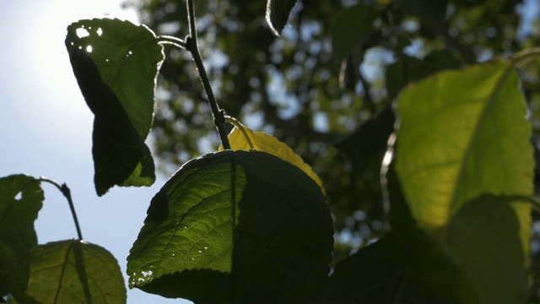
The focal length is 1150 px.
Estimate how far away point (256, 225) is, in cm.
37.6
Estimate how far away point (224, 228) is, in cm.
38.4
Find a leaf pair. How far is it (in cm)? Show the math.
Position in the image: (117, 96)
Edge pixels: (109, 20), (127, 184)
Apparent span = √((127 - 109)² + (184 - 20)²) = 165 px
True span ≈ 6.2 cm
Depth = focal length × true span / apparent span = 1150 × 6.2 / 165 = 43.2 cm
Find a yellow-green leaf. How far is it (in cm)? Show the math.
Position in the image: (269, 148)
Edge pixels: (231, 131), (321, 181)
Apparent span = √((321 - 231)² + (181 - 131)²) = 103 px
True span ≈ 4.2 cm
Depth = focal length × true span / apparent span = 1150 × 4.2 / 103 = 46.9 cm
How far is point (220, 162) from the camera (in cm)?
38.5
